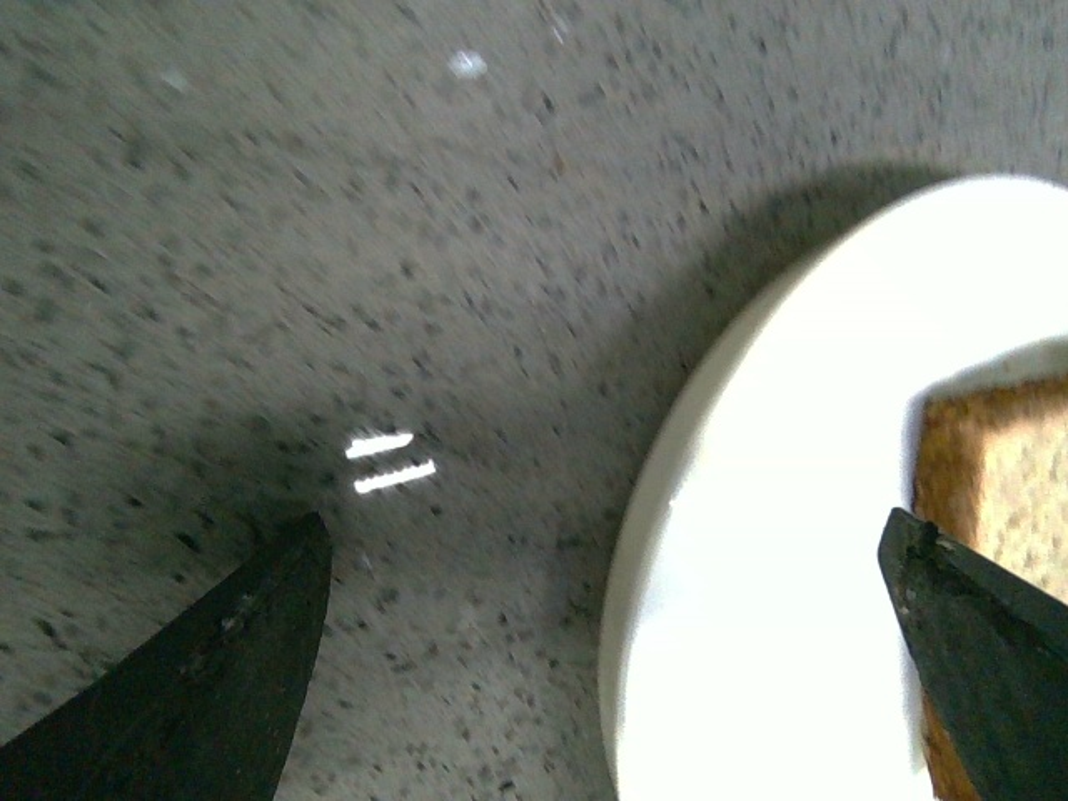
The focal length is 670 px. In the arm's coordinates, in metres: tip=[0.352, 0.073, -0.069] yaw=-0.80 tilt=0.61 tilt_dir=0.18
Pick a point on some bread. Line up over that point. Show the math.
Bread: pixel (992, 459)
Going straight down, the gripper lands at: (549, 509)
Offset right in the image ≈ 0.100 m
Offset up in the image ≈ 0.009 m
Image right, in the arm's axes = (cos(yaw), sin(yaw)) = (cos(-0.80), sin(-0.80)) = (0.697, -0.717)
Image up, in the arm's axes = (-sin(yaw), cos(yaw)) = (0.717, 0.697)
Move = offset right * image right + offset up * image up = 0.100 * (0.697, -0.717) + 0.009 * (0.717, 0.697) = (0.076, -0.065) m
New position = tip + move = (0.352, 0.073) + (0.076, -0.065) = (0.428, 0.008) m
Distance to move = sqrt(0.076^2 + (-0.065)^2) = 0.100 m
Already lined up (within 0.02 m)? 0.100 >= 0.02, so no
